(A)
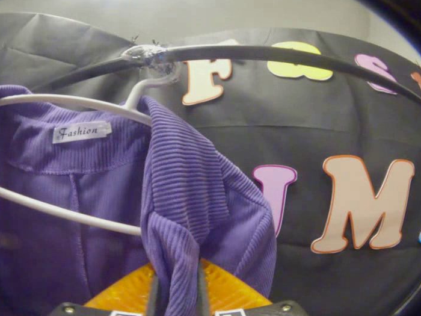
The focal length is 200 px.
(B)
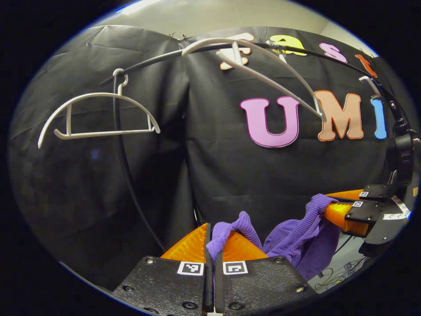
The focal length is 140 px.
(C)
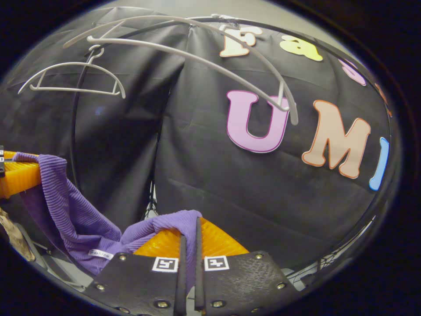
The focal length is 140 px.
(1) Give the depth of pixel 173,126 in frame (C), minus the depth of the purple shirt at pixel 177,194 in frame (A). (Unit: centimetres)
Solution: 60.9cm.
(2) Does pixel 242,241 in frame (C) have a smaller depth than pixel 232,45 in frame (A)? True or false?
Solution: False.
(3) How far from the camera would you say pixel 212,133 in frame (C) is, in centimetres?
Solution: 64.9cm.
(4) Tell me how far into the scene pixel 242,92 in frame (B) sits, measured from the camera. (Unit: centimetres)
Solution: 62.7cm.
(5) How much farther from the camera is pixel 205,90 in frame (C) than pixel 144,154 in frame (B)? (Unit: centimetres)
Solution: 14.9cm.
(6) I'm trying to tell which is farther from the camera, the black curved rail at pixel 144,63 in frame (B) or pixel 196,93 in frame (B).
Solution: Pixel 196,93 in frame (B).
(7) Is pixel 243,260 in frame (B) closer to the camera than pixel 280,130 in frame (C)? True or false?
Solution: True.
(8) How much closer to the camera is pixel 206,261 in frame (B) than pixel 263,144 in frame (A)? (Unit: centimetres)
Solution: 48.8cm.
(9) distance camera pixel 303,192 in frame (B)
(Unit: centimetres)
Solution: 56.3cm.
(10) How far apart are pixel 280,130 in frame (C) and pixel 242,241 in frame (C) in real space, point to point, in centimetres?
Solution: 60.2cm.
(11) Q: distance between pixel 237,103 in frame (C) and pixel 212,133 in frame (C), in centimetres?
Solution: 19.9cm.
